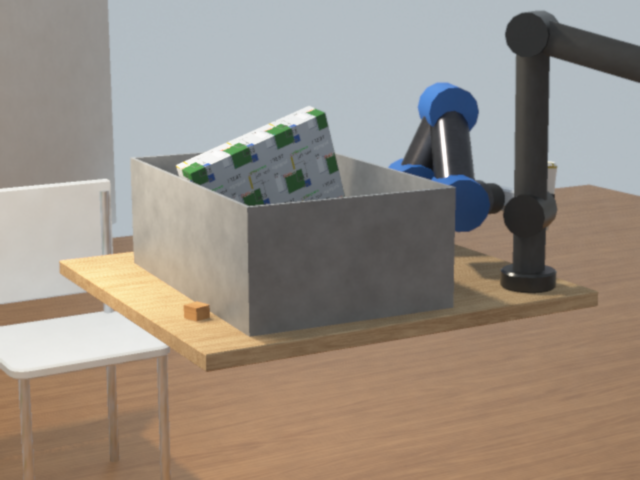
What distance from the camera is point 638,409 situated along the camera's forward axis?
4.314 meters

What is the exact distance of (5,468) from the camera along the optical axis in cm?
384.1

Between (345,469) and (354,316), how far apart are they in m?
1.657

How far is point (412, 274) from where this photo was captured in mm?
2292

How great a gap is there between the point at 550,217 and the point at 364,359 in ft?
8.129

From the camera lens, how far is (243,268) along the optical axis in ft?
7.102

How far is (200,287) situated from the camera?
235.7 centimetres

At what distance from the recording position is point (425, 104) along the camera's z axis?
2757 millimetres

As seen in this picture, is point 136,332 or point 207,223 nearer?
point 207,223

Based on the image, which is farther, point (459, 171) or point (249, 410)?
point (249, 410)

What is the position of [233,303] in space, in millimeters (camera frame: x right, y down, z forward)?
(-147, 108, 2220)

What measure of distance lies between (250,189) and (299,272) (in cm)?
32.4

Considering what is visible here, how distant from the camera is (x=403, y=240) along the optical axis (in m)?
2.271

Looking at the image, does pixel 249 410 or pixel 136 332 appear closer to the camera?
pixel 136 332

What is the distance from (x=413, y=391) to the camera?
4501 millimetres

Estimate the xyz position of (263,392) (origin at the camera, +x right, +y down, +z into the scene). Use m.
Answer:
(-0.195, 0.527, 4.497)

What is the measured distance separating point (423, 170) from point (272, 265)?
0.670 meters
